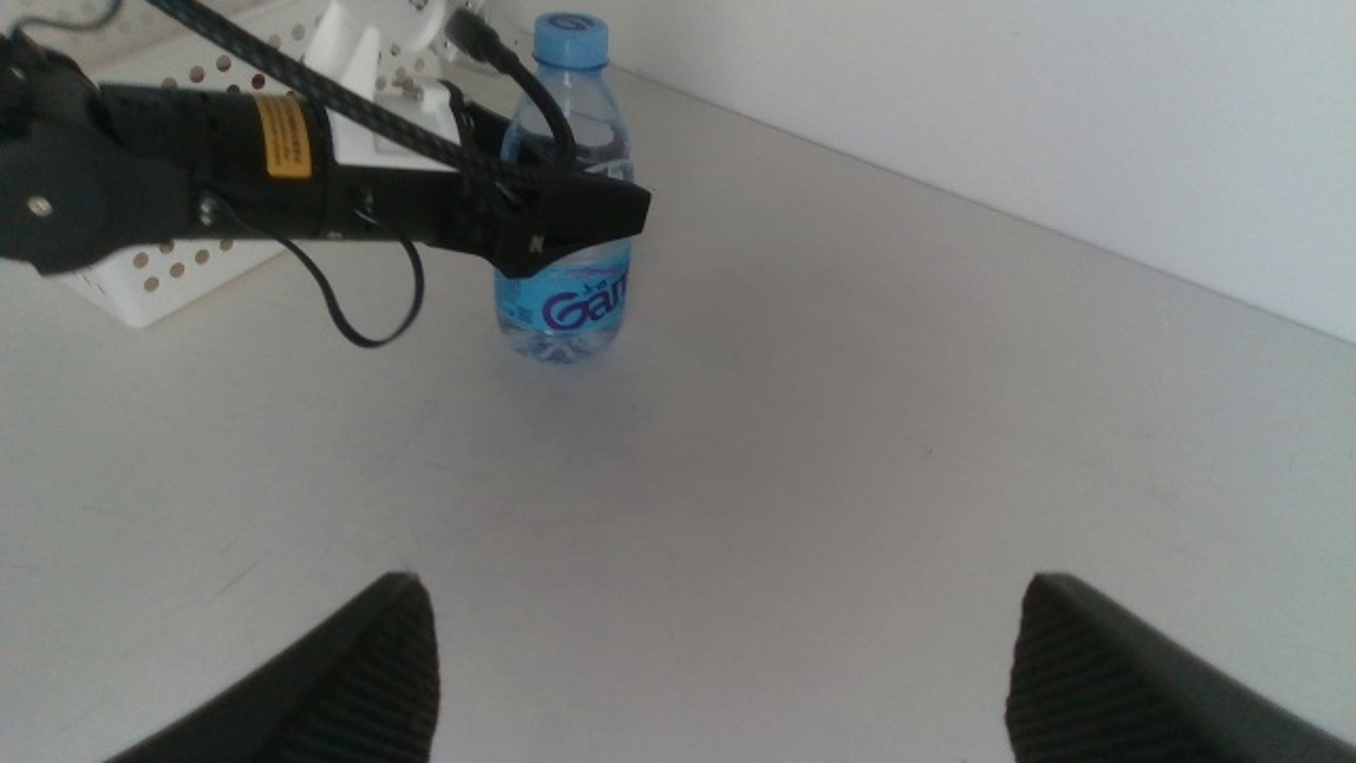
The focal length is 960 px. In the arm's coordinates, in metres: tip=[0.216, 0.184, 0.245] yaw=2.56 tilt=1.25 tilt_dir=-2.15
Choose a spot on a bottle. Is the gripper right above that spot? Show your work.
Bottle: pixel (571, 304)
Where the gripper would land: below the picture
Offset right in the picture ~ -0.060 m
Offset up in the picture ~ 0.317 m
Picture right, in the arm's axes = (cos(yaw), sin(yaw)) = (cos(2.56), sin(2.56)) = (-0.836, 0.549)
Picture up, in the arm's axes = (-sin(yaw), cos(yaw)) = (-0.549, -0.836)
Move = offset right * picture right + offset up * picture up = -0.060 * (-0.836, 0.549) + 0.317 * (-0.549, -0.836) = (-0.124, -0.298) m
Target = tip + move = (0.216, 0.184) + (-0.124, -0.298) = (0.092, -0.114) m
Distance to move = sqrt((-0.124)**2 + (-0.298)**2) = 0.323 m
Lined up (within 0.02 m)? 0.323 >= 0.02, so no
